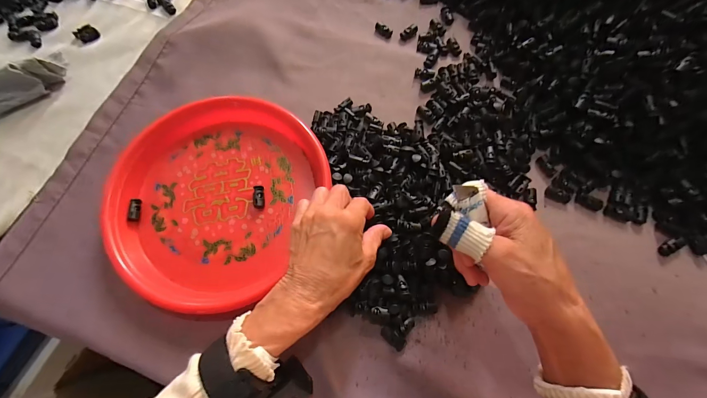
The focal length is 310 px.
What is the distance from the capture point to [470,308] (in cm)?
34.2

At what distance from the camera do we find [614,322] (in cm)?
34.2

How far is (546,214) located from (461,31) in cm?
29.1

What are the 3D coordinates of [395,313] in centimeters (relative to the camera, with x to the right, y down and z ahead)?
(4.3, 11.9, 32.1)

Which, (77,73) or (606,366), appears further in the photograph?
(77,73)

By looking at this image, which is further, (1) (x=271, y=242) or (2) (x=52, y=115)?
(2) (x=52, y=115)

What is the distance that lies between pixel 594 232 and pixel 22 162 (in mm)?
722

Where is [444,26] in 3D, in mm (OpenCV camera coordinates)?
(136, -258, 463)

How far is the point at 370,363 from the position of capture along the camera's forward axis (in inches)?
12.86

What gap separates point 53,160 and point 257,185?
27.4cm

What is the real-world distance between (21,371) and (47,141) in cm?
51.8

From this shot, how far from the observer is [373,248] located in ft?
0.941

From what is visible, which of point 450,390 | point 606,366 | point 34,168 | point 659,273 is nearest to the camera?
point 606,366

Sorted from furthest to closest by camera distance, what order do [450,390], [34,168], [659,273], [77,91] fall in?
1. [77,91]
2. [34,168]
3. [659,273]
4. [450,390]

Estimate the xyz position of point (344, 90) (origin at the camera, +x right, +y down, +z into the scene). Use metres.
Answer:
(-0.012, -0.150, 0.428)

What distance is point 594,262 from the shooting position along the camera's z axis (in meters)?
0.361

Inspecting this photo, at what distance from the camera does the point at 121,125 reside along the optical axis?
424 mm

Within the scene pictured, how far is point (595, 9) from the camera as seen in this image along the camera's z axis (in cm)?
38.5

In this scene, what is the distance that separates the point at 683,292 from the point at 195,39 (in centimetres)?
68.7

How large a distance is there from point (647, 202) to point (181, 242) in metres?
0.555

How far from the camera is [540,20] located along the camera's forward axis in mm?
412

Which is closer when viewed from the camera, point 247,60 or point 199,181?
point 199,181

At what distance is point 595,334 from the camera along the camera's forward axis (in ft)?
0.684
